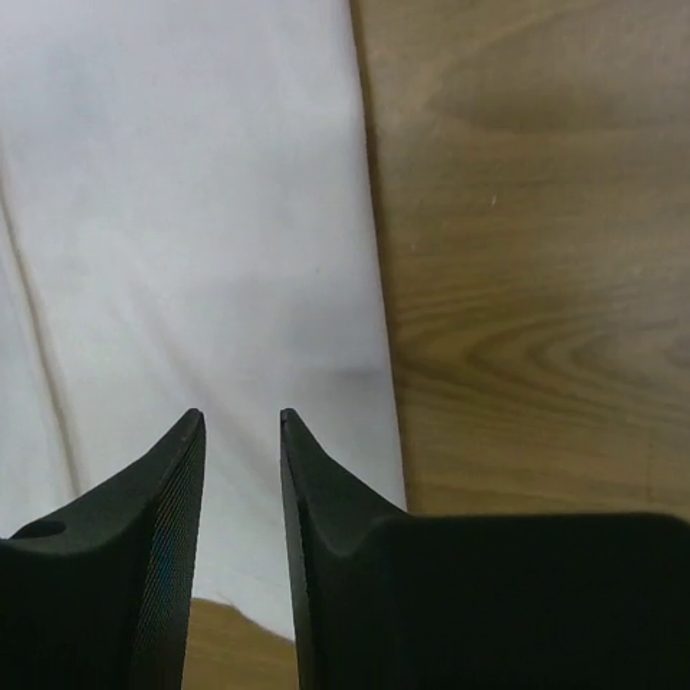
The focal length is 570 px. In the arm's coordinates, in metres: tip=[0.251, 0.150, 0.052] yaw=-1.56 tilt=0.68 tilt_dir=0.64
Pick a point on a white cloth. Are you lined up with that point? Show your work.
White cloth: pixel (154, 154)
Where the gripper would land if lowered vertically: (296, 371)
Gap right in the picture ~ -0.046 m
Gap up in the picture ~ 0.067 m
Picture right, in the arm's axes = (cos(yaw), sin(yaw)) = (cos(-1.56), sin(-1.56)) = (0.011, -1.000)
Picture up, in the arm's axes = (-sin(yaw), cos(yaw)) = (1.000, 0.011)
Move = gap right * picture right + gap up * picture up = -0.046 * (0.011, -1.000) + 0.067 * (1.000, 0.011) = (0.066, 0.047) m
Goal = tip + move = (0.251, 0.150) + (0.066, 0.047) = (0.317, 0.197) m
Length of the move = sqrt(0.066**2 + 0.047**2) = 0.081 m
Lined up (within 0.02 m)? 0.081 >= 0.02, so no
